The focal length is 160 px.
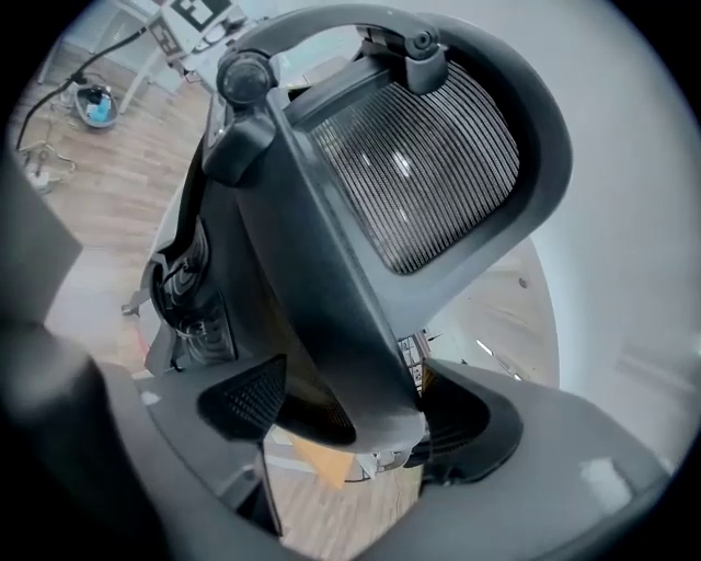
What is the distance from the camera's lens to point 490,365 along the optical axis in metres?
3.55
